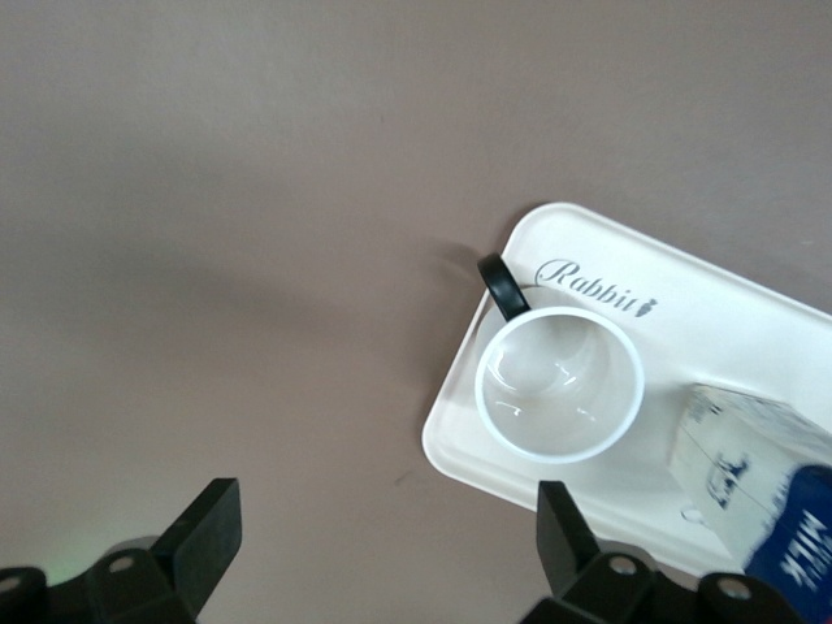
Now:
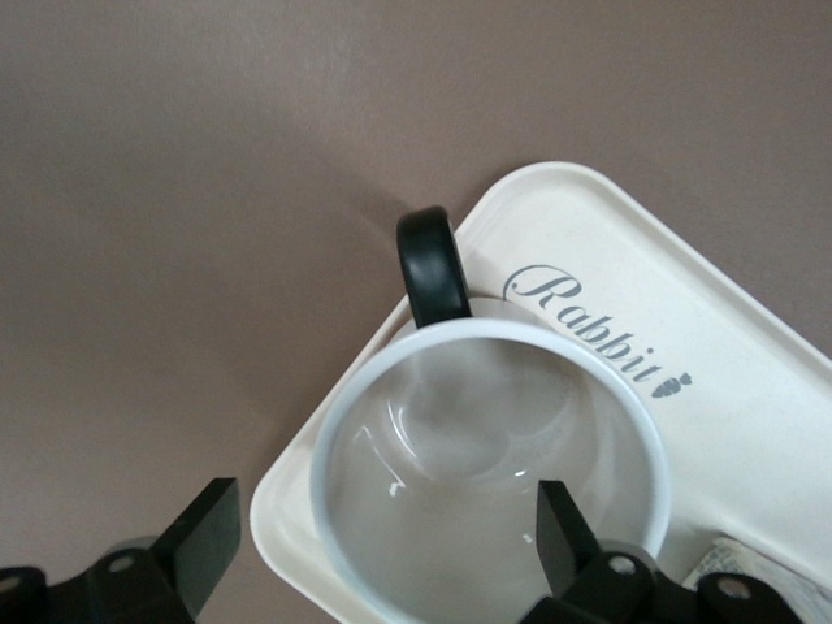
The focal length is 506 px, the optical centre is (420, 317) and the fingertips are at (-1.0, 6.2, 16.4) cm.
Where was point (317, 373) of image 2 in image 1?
[440, 356]
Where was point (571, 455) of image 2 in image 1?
[597, 362]
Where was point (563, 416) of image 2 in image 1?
[588, 342]
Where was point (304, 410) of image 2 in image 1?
[438, 378]
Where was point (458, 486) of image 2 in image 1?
[538, 396]
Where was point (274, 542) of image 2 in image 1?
[439, 458]
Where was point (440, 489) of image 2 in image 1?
[528, 400]
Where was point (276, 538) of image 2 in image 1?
[439, 456]
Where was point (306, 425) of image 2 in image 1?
[442, 387]
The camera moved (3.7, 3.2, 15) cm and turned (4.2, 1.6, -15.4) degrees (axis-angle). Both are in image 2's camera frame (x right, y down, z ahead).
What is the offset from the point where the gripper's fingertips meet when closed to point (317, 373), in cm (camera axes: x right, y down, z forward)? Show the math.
In image 1: (440, 356)
Lens distortion: small
With the camera's turn undone = (440, 356) rotated by (-4.2, -1.6, 15.4) degrees = (410, 395)
Disparity in x = 410 − 317 = 93 px
Pixels from centre = 410 − 420 = -10 px
Depth = (focal length × move right − pixels from centre × move ahead) ÷ disparity = (506 × 3.7 − (-10) × 15) ÷ 93 = (1872.2 − (-150)) ÷ 93 = 2022.2 ÷ 93 = 21.7 cm
Right of the camera = (x − centre x) × depth ÷ focal length = (317 − 420) × 21.7 ÷ 506 = -4.4 cm
Down from the camera = (y − centre y) × depth ÷ focal length = (373 − 317) × 21.7 ÷ 506 = 2.4 cm
From the fingertips = (right, down, depth) − fingertips = (-4.4, 2.4, 21.7) − (-1.0, 6.2, 16.4) = (-3.4, -3.8, 5.3) cm
Between the fingers? no
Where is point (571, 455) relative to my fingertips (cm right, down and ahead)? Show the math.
In image 1: (597, 362)
Lens distortion: small, but the shift is too small to rely on once the turn is undone
Depth ≈ 20.1 cm
Right of the camera = (x − centre x) × depth ÷ focal length = (571 − 420) × 20.1 ÷ 506 = 6.0 cm
Down from the camera = (y − centre y) × depth ÷ focal length = (455 − 317) × 20.1 ÷ 506 = 5.5 cm
From the fingertips = (right, down, depth) − fingertips = (6.0, 5.5, 20.1) − (-1.0, 6.2, 16.4) = (7.0, -0.7, 3.7) cm
Between the fingers? no
